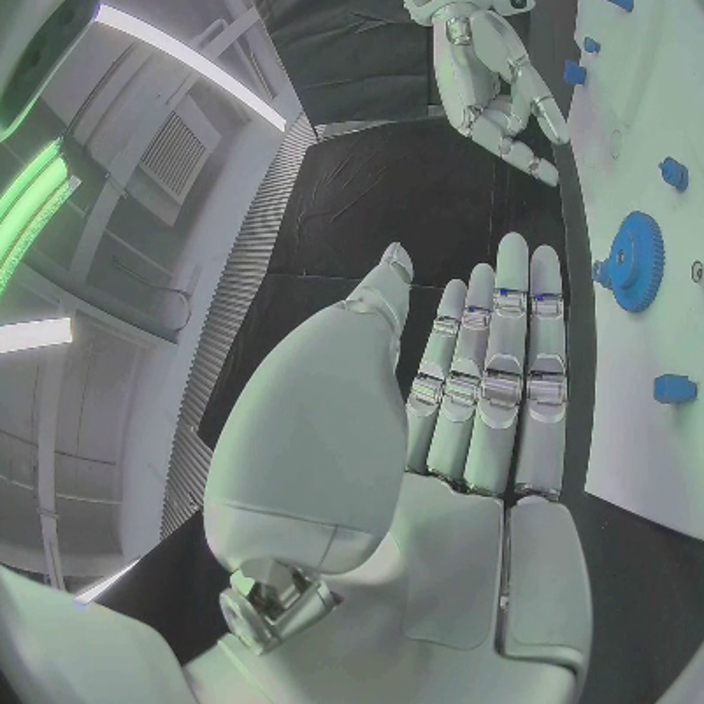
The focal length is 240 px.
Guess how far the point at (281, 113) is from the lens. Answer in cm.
About 191.2 cm.

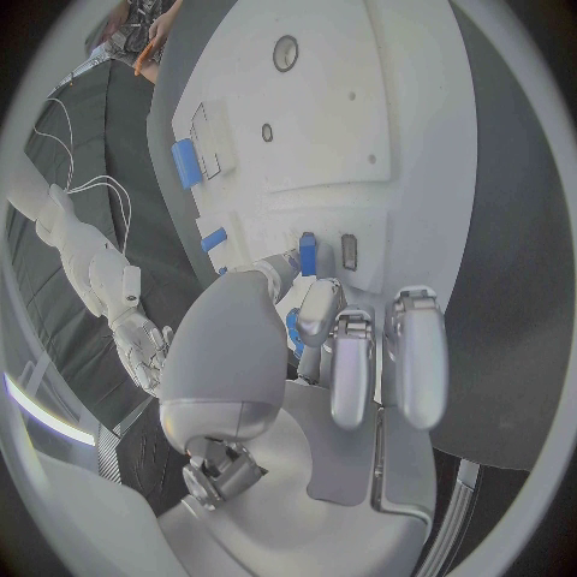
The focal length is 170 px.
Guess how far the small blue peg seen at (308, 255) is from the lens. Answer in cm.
About 11.8 cm.

